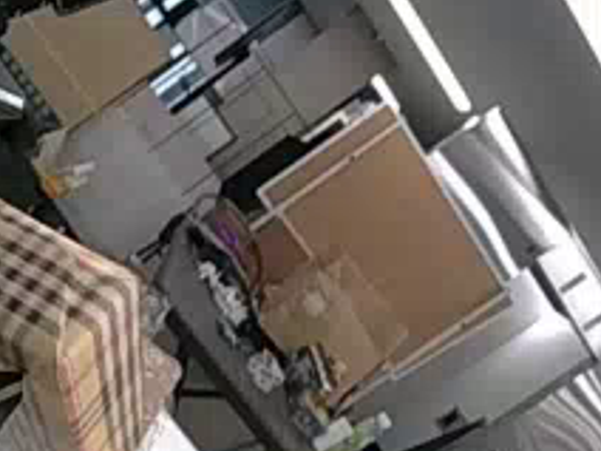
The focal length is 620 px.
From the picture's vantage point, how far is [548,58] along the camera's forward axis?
3806 mm

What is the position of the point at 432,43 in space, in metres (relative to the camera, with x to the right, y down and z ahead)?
(1.107, -1.532, 5.273)

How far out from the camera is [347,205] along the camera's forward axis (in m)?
3.569

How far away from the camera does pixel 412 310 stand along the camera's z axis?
12.251ft

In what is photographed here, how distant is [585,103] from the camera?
12.229ft

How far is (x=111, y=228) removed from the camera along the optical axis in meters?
3.626

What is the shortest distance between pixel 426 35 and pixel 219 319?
14.483 ft

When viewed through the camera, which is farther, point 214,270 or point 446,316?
point 446,316

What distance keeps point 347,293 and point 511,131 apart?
2.815 metres

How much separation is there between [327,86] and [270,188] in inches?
126.73

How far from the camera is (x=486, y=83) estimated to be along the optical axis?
4889 millimetres

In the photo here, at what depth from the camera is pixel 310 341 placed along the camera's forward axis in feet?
6.079

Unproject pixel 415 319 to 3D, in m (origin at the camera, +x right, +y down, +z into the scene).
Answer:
(0.691, 0.570, 3.747)

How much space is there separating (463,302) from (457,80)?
7.693ft

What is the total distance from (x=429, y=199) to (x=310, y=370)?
2.133 meters

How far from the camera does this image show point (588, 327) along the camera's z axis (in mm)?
4343

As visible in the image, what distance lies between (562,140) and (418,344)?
5.837 ft

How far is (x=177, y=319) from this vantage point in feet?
3.923

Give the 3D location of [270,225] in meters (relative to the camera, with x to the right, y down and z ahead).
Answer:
(-0.175, 0.002, 3.531)
